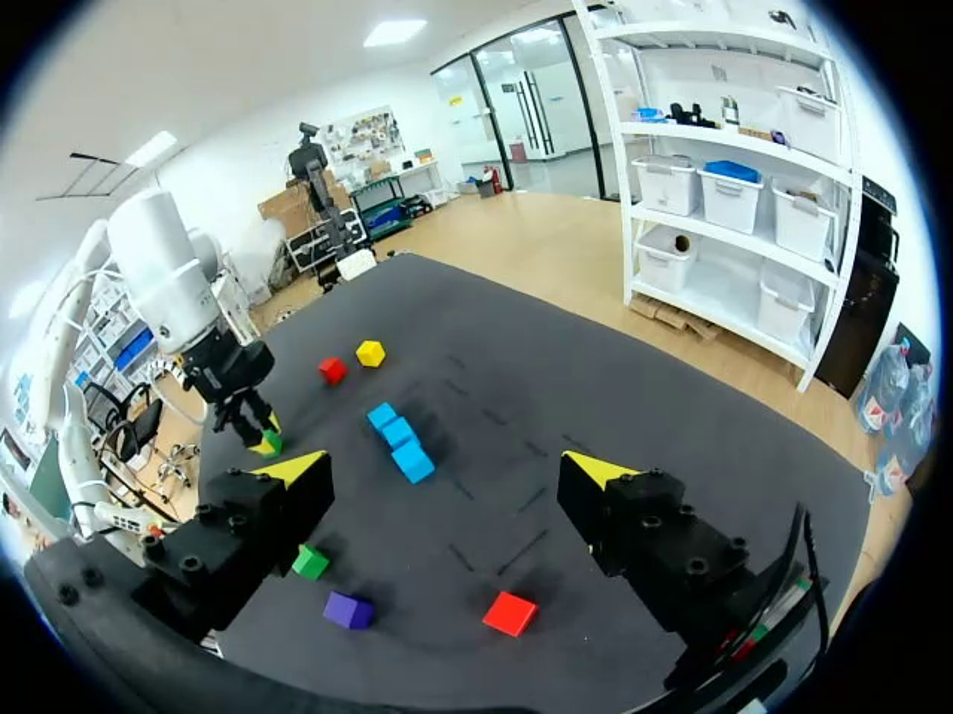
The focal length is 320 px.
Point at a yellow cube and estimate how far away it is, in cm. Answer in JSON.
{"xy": [373, 353], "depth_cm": 49.0}
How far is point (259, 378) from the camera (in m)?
0.318
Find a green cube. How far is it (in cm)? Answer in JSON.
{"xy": [308, 564], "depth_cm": 23.2}
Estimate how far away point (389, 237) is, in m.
3.849
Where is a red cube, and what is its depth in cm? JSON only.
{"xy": [511, 613], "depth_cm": 16.7}
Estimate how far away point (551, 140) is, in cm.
317.3
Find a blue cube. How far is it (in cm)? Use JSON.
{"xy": [411, 460], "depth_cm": 30.9}
